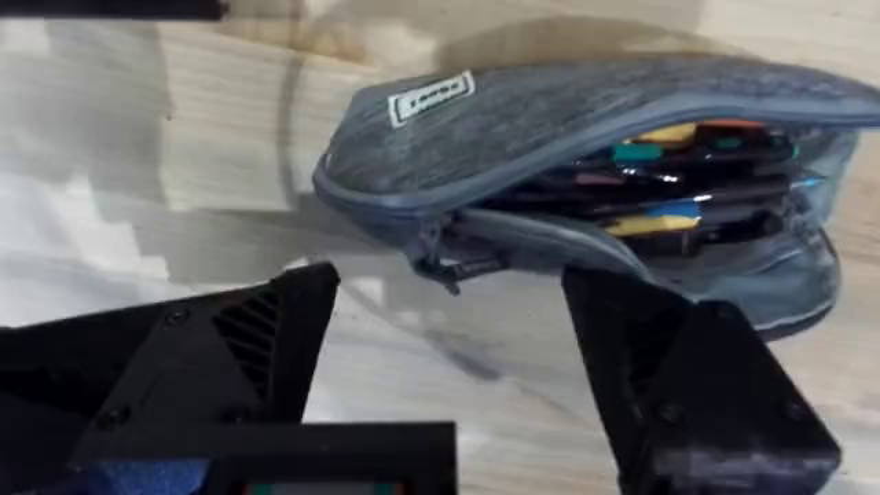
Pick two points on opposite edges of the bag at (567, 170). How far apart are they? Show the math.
Real size ~ 22.7 cm
Edge pixels: (333, 136), (831, 209)
Apparent size = sqrt((831 - 333)**2 + (209 - 136)**2) = 503 px
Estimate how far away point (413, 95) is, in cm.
21.5
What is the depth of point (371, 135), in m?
0.209
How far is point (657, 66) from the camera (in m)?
0.177
